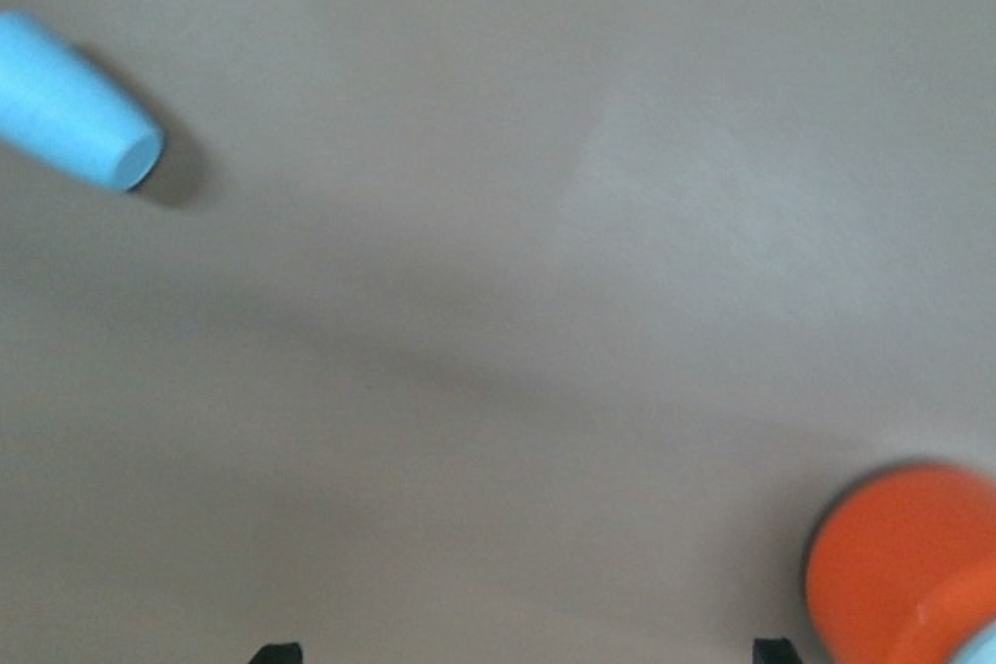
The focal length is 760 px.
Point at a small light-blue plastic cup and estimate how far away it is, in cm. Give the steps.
Location: (18, 81)
Edges: (24, 151), (85, 59)
Size in pixels = √((85 - 24)² + (151 - 59)²) = 110 px
Physical size ≈ 7.4 cm
Distance = focal length · physical size / size in pixels = 760 · 7.4 / 110 = 51.1 cm
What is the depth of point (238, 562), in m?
0.608
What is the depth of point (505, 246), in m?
0.554
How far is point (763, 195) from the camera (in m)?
0.541
